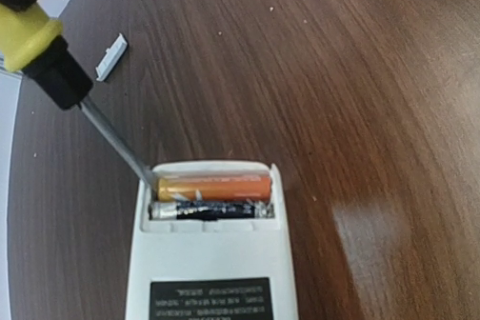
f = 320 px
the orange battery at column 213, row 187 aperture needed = 1 cm
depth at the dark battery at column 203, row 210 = 11 cm
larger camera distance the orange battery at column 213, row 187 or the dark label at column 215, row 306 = the orange battery
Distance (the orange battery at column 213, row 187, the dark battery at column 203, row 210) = 1 cm
